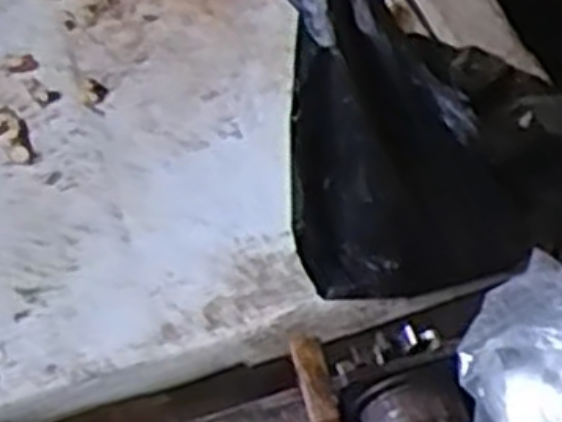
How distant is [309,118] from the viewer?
852 millimetres

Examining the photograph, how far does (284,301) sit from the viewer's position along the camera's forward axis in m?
0.927

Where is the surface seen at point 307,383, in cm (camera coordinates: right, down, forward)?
(1.5, 9.6, 60.3)

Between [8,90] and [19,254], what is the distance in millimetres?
210

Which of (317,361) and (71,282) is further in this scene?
(71,282)

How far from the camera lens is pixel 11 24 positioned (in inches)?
47.22

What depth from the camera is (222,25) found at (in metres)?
1.163

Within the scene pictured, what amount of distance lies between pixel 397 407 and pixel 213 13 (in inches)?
27.45

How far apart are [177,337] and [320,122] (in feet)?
0.734

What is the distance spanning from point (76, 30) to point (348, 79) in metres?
0.452

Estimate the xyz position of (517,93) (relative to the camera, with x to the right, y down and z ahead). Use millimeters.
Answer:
(175, -87, 799)

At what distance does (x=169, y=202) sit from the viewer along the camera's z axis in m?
1.006

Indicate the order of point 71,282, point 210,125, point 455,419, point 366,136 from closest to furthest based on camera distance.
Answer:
point 455,419 < point 366,136 < point 71,282 < point 210,125

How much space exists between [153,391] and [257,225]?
0.574 ft

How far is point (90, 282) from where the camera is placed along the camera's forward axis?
3.125ft

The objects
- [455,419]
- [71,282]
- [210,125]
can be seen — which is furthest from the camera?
[210,125]

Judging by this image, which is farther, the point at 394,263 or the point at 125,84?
the point at 125,84

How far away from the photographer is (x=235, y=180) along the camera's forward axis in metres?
1.016

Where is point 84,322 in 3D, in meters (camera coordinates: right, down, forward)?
(-0.168, 0.095, 0.922)

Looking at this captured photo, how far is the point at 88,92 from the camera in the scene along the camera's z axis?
111.1 centimetres

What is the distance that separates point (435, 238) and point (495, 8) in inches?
14.84

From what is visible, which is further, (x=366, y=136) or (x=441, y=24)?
(x=441, y=24)

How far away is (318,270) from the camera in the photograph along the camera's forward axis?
2.971ft
